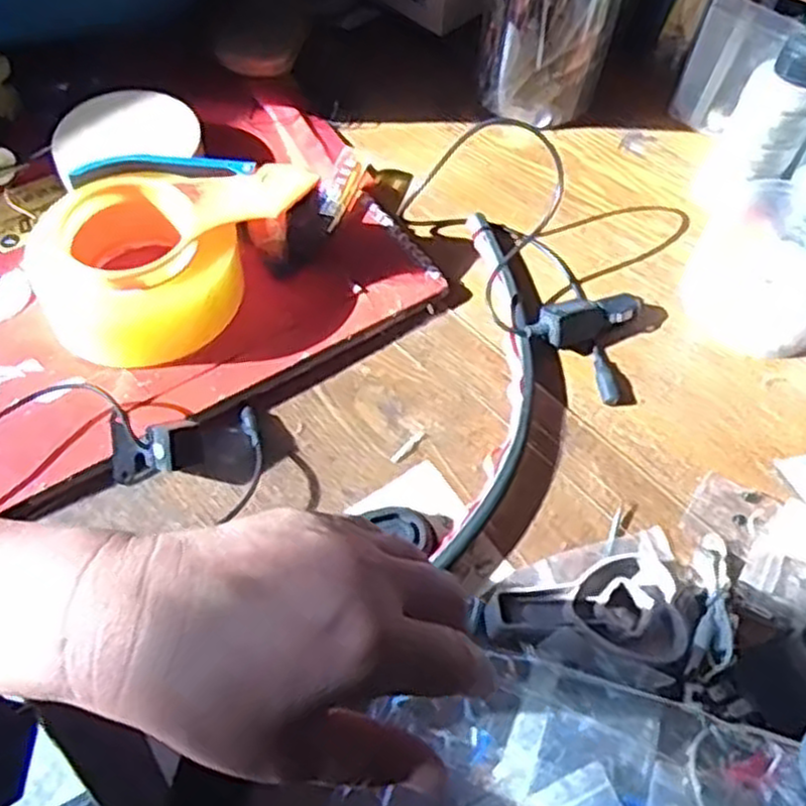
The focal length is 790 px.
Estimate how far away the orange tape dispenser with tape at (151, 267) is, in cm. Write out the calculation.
Endpoints: (33, 229), (287, 214)
Real size ≈ 15.5 cm
Apparent size = sqrt((287 - 33)^2 + (229 - 214)^2) = 254 px
Depth = focal length * real size / apparent size = 790 * 15.5 / 254 = 48.2 cm
